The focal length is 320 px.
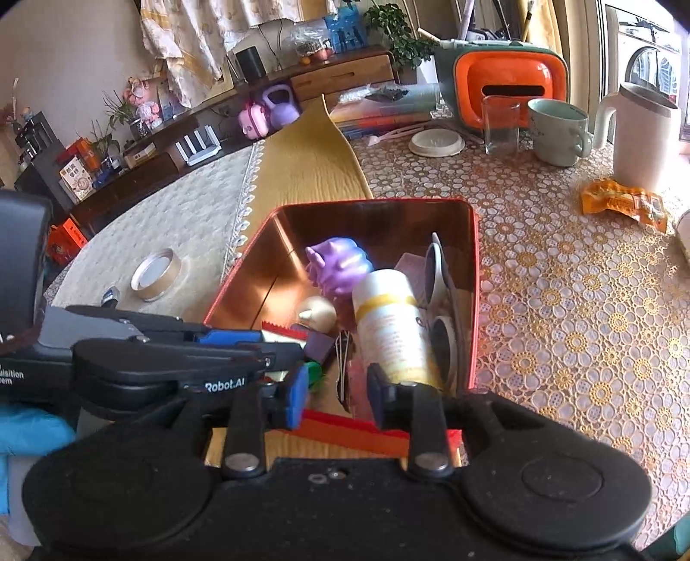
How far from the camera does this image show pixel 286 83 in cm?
141.3

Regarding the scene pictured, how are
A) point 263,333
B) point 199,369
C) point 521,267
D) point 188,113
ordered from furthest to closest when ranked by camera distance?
1. point 188,113
2. point 521,267
3. point 263,333
4. point 199,369

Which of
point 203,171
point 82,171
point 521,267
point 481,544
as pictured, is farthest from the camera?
point 82,171

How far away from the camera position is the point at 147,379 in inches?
3.78

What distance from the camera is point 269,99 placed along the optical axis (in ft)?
4.94

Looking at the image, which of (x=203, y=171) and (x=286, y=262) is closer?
(x=286, y=262)

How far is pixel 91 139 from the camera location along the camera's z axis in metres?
1.74

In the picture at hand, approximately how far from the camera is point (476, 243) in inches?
7.93

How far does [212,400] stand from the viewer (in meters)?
0.08

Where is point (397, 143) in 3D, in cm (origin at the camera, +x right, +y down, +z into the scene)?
(9.4, -24.4, 47.0)

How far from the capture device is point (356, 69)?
131.7 cm

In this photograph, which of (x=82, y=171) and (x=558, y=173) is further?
(x=82, y=171)

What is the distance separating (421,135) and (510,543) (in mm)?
512

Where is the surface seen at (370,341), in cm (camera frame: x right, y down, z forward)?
(1.9, 2.8, 19.5)

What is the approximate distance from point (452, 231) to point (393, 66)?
148.3 cm

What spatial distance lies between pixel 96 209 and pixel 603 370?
275.9 centimetres

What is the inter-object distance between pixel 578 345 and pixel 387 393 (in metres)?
0.20

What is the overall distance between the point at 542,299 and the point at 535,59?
35.8cm

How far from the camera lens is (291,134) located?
0.59m

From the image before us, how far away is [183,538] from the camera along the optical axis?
35mm

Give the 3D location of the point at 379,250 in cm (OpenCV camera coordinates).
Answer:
(3.8, -4.2, 30.1)

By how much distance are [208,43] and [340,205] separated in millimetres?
1860

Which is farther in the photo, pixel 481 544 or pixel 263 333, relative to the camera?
pixel 263 333
